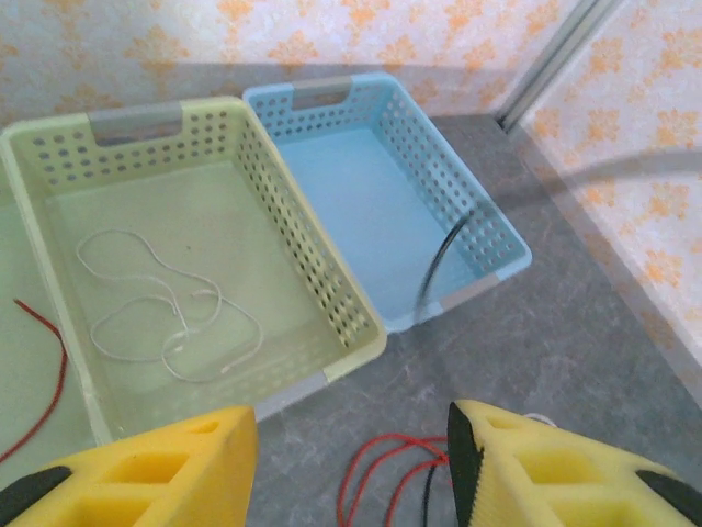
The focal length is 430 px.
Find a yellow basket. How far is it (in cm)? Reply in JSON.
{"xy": [189, 175], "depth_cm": 46.6}
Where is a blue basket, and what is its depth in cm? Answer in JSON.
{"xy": [388, 187], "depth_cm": 55.5}
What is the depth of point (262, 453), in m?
0.356
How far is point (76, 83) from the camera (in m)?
0.409
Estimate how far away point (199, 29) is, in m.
0.414
